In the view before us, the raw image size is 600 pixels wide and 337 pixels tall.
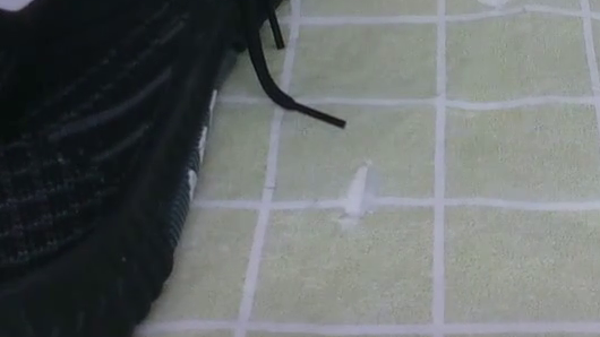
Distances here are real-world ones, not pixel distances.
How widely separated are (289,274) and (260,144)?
4.9 centimetres

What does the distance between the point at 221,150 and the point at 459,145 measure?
0.07 metres

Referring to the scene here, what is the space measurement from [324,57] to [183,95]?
0.217 ft

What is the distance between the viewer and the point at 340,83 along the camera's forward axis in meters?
0.32

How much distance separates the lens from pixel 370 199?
28.8 centimetres

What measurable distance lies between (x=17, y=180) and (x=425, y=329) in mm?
101

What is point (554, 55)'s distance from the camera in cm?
32.2

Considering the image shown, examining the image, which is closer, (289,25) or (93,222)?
(93,222)

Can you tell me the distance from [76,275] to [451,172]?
106 millimetres

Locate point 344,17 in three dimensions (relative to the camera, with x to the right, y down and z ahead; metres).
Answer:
(0.015, -0.051, 0.345)

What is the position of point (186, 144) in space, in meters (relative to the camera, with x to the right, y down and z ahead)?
(-0.030, -0.007, 0.283)

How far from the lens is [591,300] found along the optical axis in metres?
0.26

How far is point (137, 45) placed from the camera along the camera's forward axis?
0.863ft

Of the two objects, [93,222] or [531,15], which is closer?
[93,222]

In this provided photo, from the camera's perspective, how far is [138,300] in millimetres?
262

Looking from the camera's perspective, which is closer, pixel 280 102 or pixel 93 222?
pixel 93 222

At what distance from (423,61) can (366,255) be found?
3.13 inches

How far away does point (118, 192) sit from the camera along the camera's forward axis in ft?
0.83

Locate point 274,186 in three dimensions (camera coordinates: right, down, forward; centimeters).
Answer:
(-0.7, 0.5, 29.6)

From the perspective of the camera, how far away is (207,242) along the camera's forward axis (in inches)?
11.20

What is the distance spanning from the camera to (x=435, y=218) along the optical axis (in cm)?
28.1
